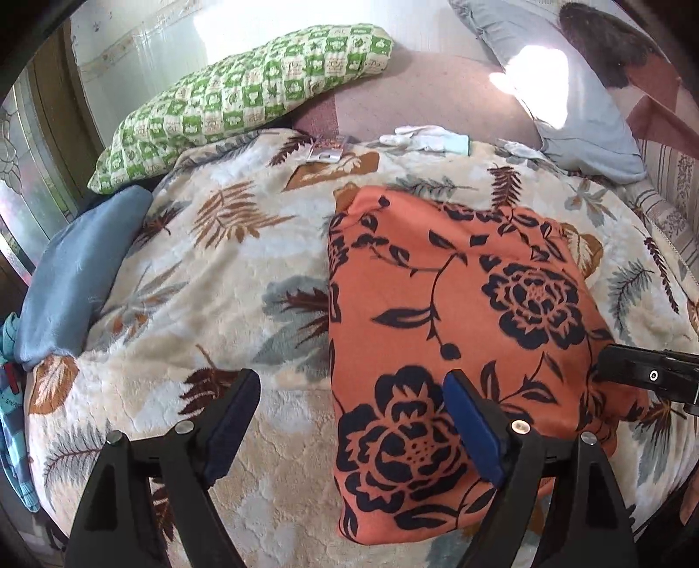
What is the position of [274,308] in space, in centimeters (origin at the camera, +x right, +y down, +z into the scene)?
(-6.5, 0.7, 22.9)

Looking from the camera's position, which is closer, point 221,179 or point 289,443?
point 289,443

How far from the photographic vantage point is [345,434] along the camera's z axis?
0.376 ft

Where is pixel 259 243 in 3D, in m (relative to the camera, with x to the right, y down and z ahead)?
(-0.099, -0.064, 0.283)

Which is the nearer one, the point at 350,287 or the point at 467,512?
the point at 467,512

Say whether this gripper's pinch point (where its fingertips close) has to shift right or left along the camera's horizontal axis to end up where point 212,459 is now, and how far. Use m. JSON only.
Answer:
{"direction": "left", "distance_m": 0.040}

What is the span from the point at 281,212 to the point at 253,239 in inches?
2.26

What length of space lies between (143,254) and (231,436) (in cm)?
35.6

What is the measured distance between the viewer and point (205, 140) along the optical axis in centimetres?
38.7

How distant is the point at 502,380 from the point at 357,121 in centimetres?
51.0

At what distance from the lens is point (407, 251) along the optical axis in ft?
0.58

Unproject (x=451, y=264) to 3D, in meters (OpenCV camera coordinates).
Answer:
(0.067, -0.024, 0.165)

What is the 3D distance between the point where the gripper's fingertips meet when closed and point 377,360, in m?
0.02

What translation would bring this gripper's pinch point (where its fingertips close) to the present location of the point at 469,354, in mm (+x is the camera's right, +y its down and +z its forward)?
(66, -6, 2)

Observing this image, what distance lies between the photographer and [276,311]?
0.740ft

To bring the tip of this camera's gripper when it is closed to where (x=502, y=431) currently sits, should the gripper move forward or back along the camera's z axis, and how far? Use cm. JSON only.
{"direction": "back", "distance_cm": 6.3}

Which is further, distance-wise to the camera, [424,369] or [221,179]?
[221,179]

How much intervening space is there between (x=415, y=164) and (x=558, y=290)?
0.32 meters

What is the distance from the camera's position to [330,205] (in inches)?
12.58

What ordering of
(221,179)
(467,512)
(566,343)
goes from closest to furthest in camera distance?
1. (467,512)
2. (566,343)
3. (221,179)

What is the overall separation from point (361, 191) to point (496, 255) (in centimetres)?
13.2

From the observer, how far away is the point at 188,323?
215 mm

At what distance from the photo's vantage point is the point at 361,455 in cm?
10.6

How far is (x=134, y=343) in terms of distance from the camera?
188 mm

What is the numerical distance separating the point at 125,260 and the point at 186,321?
21.6cm

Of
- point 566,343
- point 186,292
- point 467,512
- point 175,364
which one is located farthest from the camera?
point 186,292

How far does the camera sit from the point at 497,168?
1.241 ft
